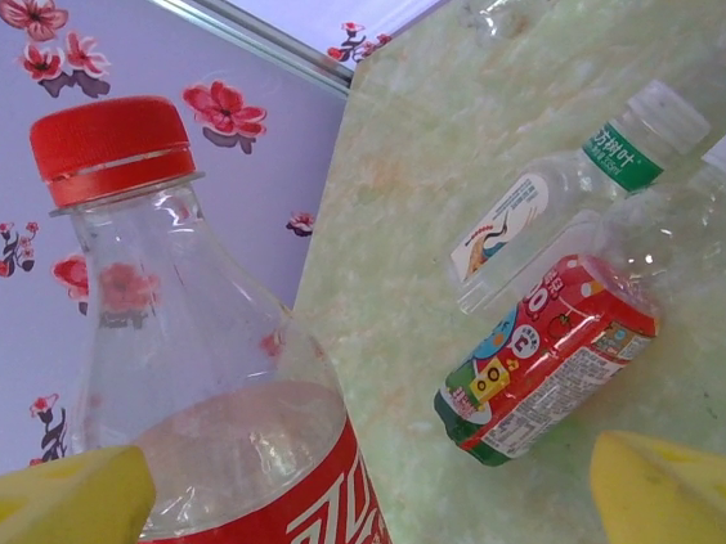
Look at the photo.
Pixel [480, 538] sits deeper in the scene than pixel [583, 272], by 76 mm.
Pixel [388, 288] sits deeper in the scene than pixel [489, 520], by 167 mm.
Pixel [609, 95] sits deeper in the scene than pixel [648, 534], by 254 mm.
